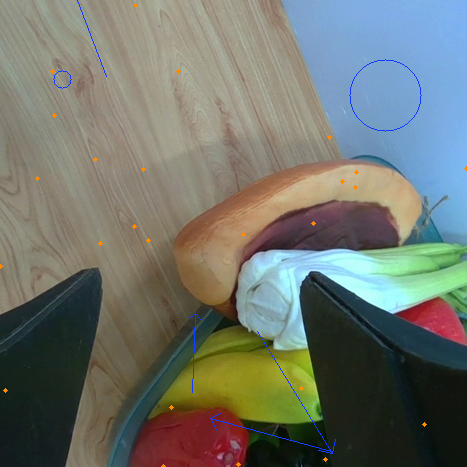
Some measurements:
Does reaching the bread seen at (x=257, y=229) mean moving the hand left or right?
right

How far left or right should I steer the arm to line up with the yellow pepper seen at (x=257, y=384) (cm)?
right by 2.7

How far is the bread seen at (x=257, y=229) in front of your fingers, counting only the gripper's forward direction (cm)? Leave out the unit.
6.2

